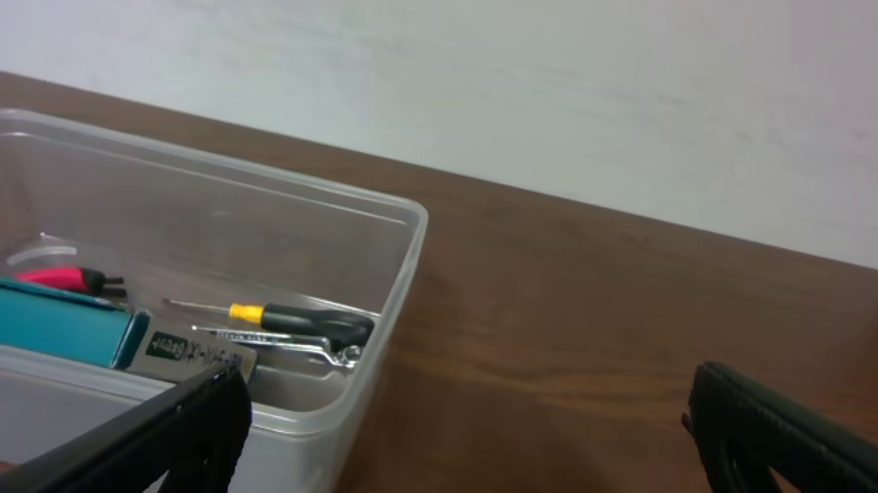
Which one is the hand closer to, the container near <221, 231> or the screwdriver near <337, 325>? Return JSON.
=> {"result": "screwdriver"}
